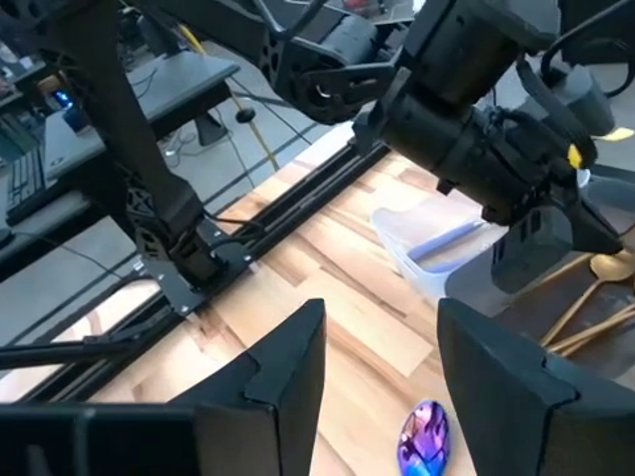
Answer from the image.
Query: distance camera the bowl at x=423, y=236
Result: 0.538 m or so.
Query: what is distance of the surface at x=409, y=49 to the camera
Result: The surface at x=409, y=49 sits about 0.268 m away.
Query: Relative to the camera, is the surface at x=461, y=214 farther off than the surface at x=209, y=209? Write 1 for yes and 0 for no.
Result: 0
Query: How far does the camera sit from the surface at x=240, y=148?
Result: The depth is 3.149 m.
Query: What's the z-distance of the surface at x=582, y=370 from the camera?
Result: It's 0.067 m away.
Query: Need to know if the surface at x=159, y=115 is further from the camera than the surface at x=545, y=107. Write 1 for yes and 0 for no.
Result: 1
